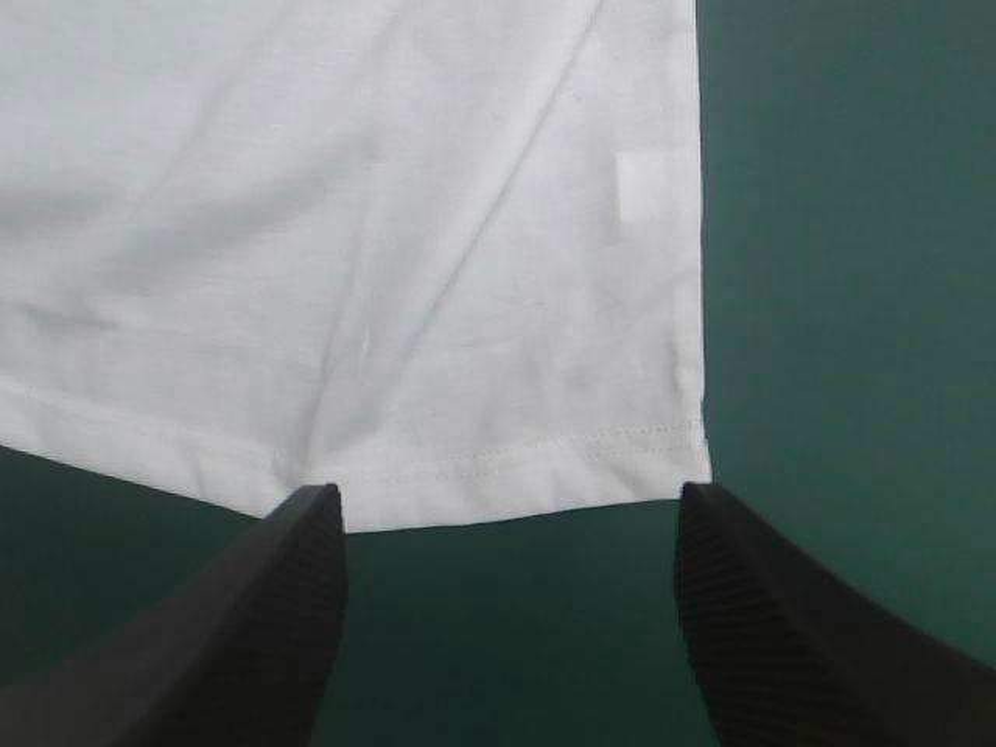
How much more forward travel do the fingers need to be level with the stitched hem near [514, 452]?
~10.6 cm
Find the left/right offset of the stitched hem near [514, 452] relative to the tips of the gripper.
0.4 cm to the right
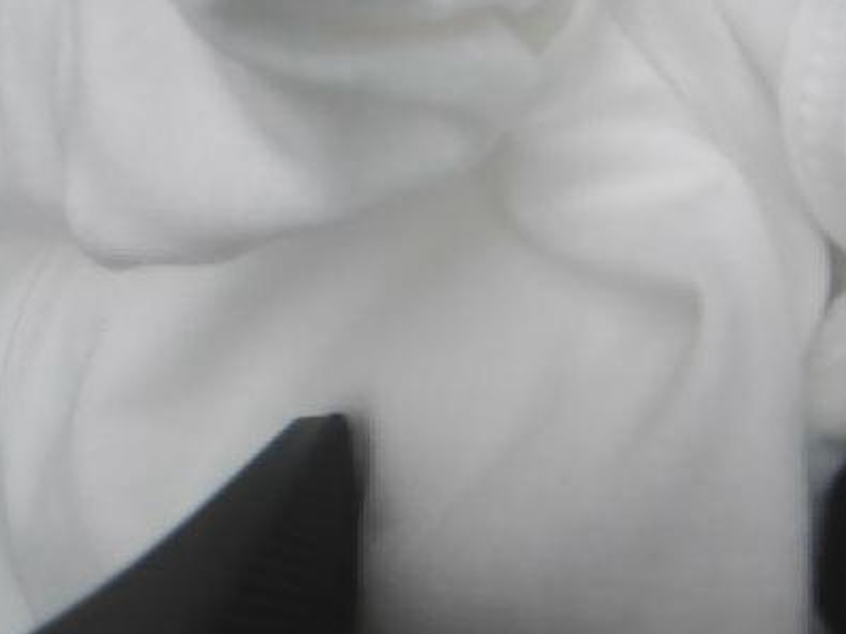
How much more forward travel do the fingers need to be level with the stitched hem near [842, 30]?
~0.6 cm
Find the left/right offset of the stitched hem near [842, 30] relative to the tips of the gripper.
2.9 cm to the right
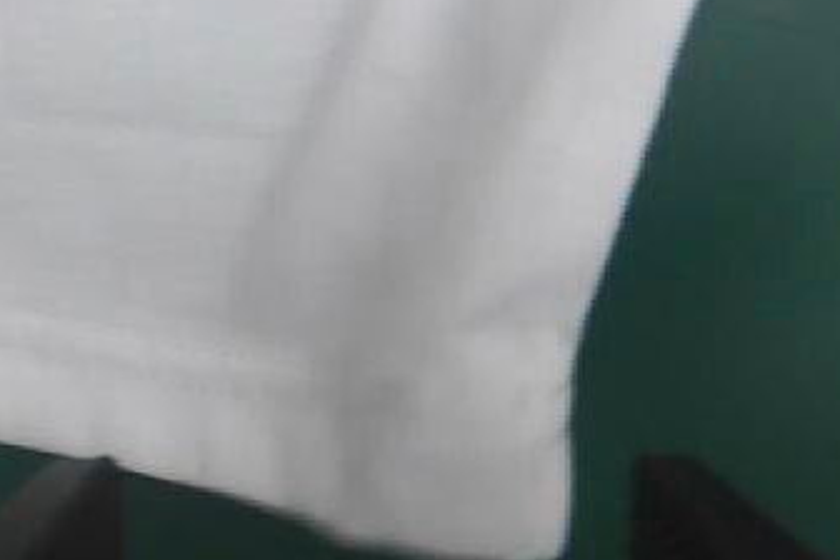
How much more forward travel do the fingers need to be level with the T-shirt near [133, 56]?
~7.8 cm
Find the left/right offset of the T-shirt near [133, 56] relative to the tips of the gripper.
3.4 cm to the left
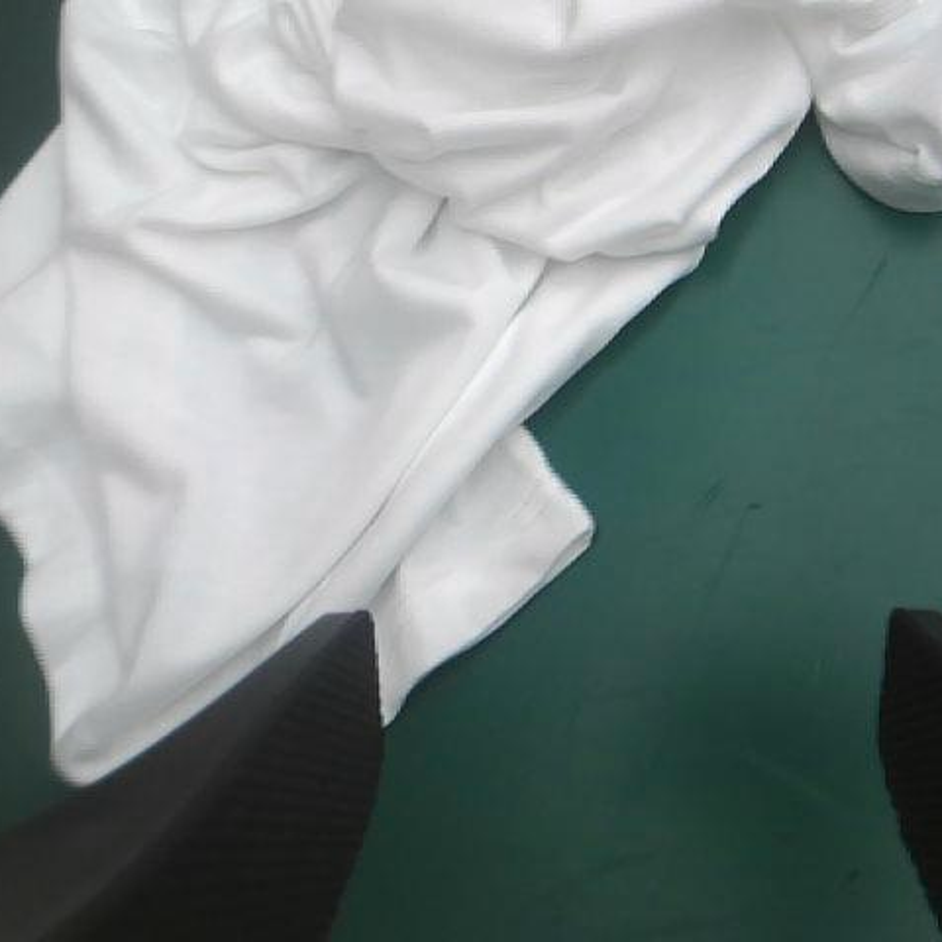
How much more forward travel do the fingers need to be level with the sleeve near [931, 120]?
~19.6 cm
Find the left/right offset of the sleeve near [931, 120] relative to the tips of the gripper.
9.1 cm to the right
